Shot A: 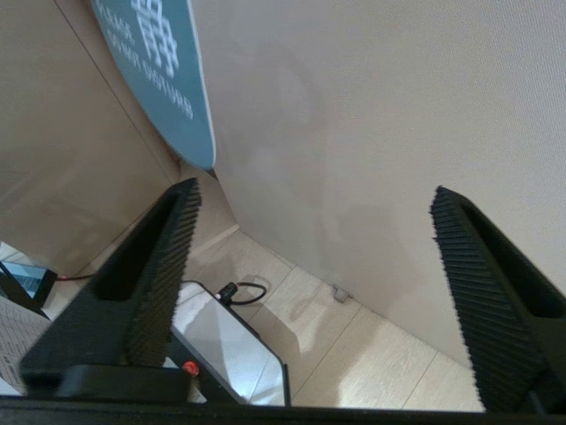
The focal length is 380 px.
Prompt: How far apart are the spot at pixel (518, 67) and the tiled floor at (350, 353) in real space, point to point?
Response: Just about 69.0 cm.

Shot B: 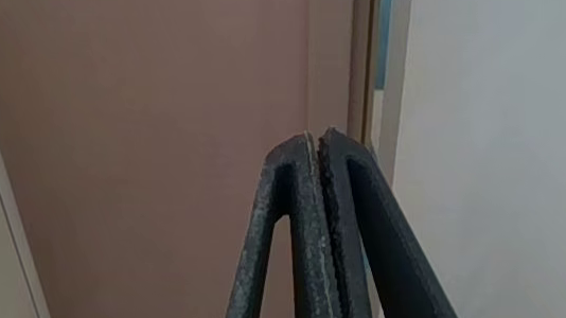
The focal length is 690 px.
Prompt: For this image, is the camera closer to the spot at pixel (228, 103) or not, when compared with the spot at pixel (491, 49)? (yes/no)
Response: No.

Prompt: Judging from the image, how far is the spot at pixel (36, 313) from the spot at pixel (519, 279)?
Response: Around 40.7 cm, point to point.

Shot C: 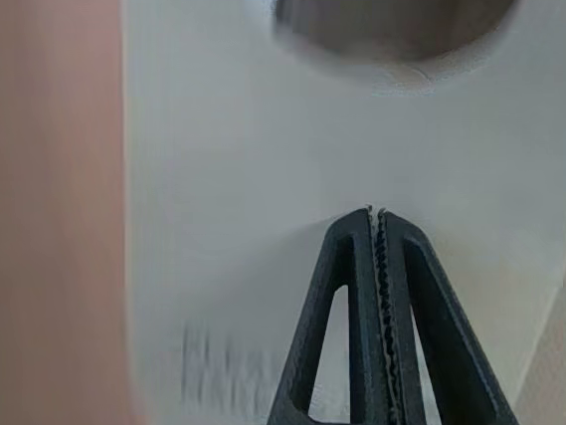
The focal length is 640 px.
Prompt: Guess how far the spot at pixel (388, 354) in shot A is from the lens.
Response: Somewhere near 79.1 cm.

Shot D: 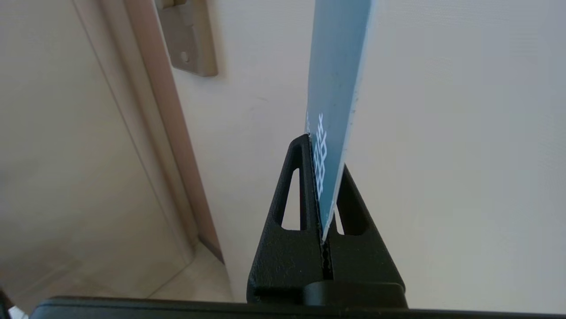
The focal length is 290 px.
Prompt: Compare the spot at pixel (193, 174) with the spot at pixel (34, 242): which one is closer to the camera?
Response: The closer one is the spot at pixel (34, 242).

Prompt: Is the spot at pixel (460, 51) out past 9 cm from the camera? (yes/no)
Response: Yes.

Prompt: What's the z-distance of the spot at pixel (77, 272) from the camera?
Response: 74.2 cm, roughly.

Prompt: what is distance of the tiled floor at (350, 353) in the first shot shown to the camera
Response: Somewhere near 81.0 cm.

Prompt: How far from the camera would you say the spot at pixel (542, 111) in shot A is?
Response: About 25.5 cm from the camera.

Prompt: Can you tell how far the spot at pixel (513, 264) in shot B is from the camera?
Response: Close to 58.8 cm.

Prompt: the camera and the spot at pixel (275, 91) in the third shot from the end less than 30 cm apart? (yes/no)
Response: No.

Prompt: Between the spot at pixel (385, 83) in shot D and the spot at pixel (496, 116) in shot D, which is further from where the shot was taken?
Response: My answer is the spot at pixel (385, 83) in shot D.

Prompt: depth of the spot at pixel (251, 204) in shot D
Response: About 48.2 cm.

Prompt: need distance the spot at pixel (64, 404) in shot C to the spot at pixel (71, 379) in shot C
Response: I get 2.5 cm.

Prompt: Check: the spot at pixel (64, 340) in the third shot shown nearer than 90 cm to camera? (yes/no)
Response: Yes.

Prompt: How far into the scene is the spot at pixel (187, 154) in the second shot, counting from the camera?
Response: Its depth is about 61.7 cm.

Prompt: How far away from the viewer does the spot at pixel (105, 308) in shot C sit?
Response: That's 39.0 cm.

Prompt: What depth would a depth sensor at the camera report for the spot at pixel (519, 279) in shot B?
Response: Roughly 59.9 cm from the viewpoint.

